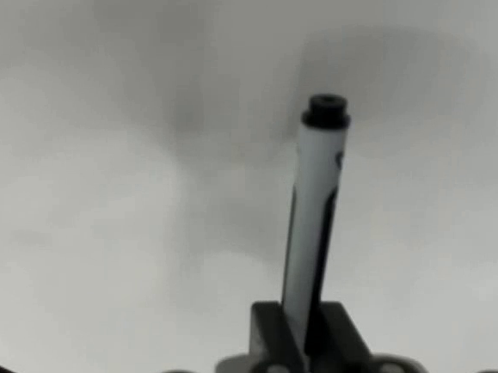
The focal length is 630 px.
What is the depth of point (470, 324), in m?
0.295
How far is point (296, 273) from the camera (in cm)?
16.2
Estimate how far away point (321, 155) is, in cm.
14.4
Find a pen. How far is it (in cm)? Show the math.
Pixel: (315, 197)
Edges: (289, 216), (331, 223)
Apparent span = √((331 - 289)² + (223 - 216)²) = 43 px
True span ≈ 1.0 cm
Distance from the camera = focal length × true span / apparent span = 630 × 1.0 / 43 = 14.7 cm
